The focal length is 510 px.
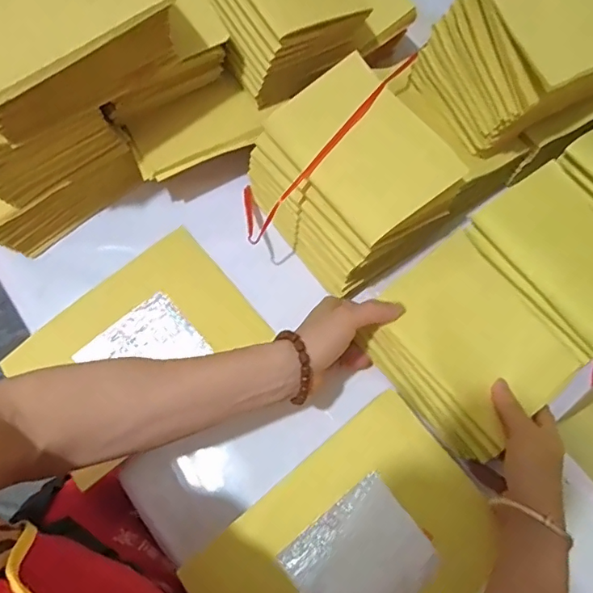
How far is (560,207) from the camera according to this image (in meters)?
0.480

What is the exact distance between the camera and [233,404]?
1.227 ft

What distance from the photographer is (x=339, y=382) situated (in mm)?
496

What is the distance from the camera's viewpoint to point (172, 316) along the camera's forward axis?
20.47 inches

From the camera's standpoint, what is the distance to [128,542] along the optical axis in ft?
1.451

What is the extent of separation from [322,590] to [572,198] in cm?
40.9

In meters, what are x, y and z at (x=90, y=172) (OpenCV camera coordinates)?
(-0.204, -0.123, 0.506)

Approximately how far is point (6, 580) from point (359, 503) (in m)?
0.275

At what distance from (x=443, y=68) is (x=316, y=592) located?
0.476 metres

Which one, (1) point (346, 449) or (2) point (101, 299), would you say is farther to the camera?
(2) point (101, 299)

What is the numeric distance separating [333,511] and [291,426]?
0.229 meters

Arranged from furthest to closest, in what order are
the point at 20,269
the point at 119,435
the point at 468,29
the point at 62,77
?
the point at 20,269 → the point at 468,29 → the point at 62,77 → the point at 119,435

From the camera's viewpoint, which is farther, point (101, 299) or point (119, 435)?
point (101, 299)

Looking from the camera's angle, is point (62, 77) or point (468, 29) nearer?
point (62, 77)

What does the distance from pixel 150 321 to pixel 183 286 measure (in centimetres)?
5.6

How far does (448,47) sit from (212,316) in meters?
0.354

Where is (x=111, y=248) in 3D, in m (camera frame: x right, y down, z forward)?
(-0.203, -0.053, 0.561)

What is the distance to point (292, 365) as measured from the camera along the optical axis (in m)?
0.385

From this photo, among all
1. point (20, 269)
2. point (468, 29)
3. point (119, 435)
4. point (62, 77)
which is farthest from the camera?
point (20, 269)

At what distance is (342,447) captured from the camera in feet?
1.398

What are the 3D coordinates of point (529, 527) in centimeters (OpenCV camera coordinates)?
(16.2, 16.1, 35.6)

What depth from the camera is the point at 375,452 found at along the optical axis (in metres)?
0.420

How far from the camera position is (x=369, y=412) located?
0.436 m
